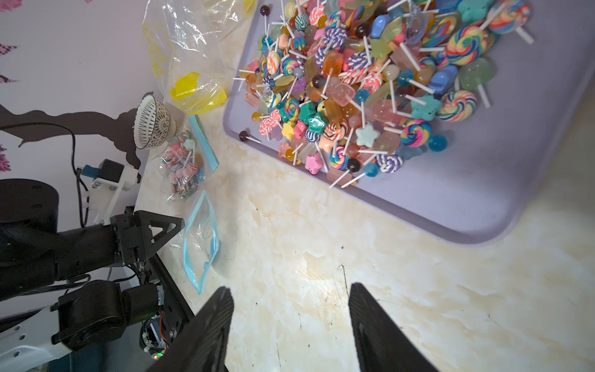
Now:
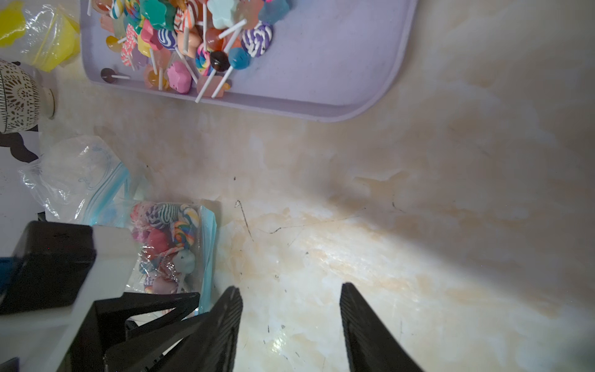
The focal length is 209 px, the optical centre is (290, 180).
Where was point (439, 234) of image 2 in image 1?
[529, 352]
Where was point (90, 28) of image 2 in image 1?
[234, 97]
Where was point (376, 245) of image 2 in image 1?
[468, 342]
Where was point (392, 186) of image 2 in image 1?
[489, 301]
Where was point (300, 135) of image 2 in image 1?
[411, 236]
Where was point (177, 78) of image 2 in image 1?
[315, 165]
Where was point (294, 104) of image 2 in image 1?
[412, 215]
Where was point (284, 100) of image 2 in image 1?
[403, 209]
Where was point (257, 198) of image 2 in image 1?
[361, 270]
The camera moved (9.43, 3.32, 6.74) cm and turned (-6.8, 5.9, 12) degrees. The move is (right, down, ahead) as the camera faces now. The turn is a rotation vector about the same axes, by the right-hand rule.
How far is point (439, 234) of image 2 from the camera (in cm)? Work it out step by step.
Match in image 1: (529, 352)
Lens distortion: small, but non-square pixels can throw off triangulation
Estimated depth: about 11.4 cm
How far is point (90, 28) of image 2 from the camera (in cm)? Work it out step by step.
Match in image 1: (234, 97)
Lens distortion: small, but non-square pixels can throw off triangulation
Estimated depth: about 27.2 cm
